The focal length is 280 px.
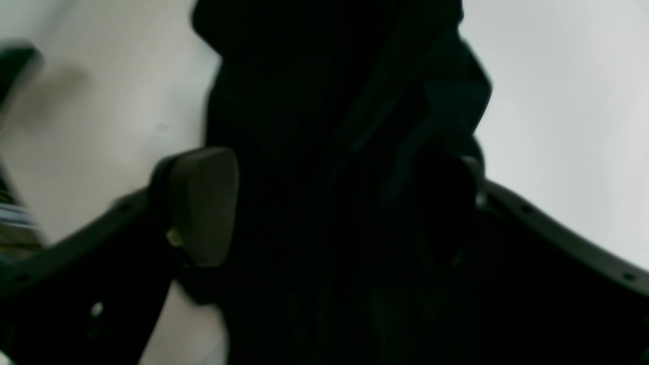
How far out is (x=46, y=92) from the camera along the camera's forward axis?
1.468 ft

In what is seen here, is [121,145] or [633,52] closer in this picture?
[633,52]

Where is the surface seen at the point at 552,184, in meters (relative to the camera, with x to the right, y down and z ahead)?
(0.171, 0.001, 0.207)

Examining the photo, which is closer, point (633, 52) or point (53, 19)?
point (633, 52)

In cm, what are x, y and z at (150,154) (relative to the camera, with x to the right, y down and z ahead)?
(-21.3, -3.4, 33.8)

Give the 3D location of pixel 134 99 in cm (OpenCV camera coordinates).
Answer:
(-26.1, -11.5, 37.9)

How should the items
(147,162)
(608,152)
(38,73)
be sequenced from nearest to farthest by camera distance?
(608,152), (147,162), (38,73)

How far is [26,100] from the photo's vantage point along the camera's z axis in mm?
460

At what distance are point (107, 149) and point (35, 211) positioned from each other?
136 mm

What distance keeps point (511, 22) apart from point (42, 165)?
0.609 meters

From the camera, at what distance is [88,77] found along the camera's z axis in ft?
1.393

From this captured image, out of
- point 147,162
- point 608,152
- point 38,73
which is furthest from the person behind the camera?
point 38,73

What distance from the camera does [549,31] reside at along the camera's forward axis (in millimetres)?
237

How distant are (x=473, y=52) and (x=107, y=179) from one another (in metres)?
0.422

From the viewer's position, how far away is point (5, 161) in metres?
0.429

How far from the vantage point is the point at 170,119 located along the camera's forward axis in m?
0.345

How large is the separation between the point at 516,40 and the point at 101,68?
548 millimetres

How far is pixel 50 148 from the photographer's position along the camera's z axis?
0.403 metres

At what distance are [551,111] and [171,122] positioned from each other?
0.391 m

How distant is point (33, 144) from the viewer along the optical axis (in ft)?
1.373

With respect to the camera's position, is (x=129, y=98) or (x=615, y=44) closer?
(x=615, y=44)

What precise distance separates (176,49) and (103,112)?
137mm

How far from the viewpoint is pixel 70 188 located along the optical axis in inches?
14.34
